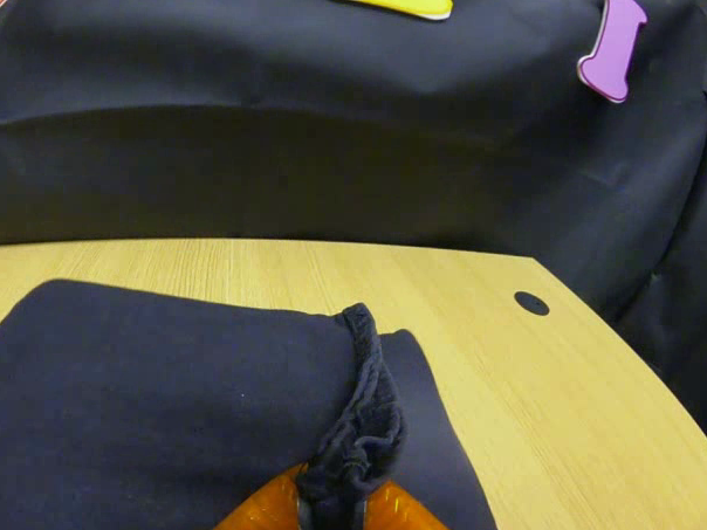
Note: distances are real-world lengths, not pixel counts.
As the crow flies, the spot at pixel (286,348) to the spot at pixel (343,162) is 9.6 inches.
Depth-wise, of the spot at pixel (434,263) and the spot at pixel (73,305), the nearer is the spot at pixel (73,305).
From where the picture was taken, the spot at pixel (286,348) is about 9.2 inches away.
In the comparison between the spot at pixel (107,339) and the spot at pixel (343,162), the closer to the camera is the spot at pixel (107,339).
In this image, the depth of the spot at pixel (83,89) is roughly 9.4 inches.
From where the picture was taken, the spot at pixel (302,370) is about 8.6 inches away.
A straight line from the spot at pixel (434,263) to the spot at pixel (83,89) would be 18.4 inches long.
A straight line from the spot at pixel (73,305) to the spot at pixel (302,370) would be 7.1 inches long.
